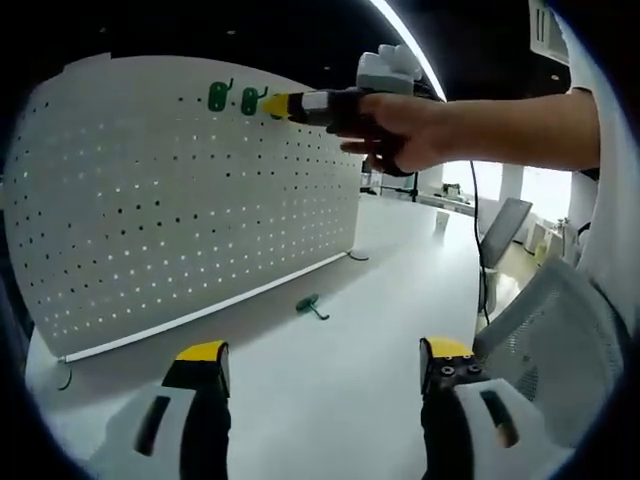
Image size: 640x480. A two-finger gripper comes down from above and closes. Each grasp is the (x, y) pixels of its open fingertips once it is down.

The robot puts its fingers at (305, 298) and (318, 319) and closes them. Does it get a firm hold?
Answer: Yes

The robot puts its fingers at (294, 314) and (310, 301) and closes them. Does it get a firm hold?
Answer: No

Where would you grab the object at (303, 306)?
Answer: [[292, 309], [323, 302]]

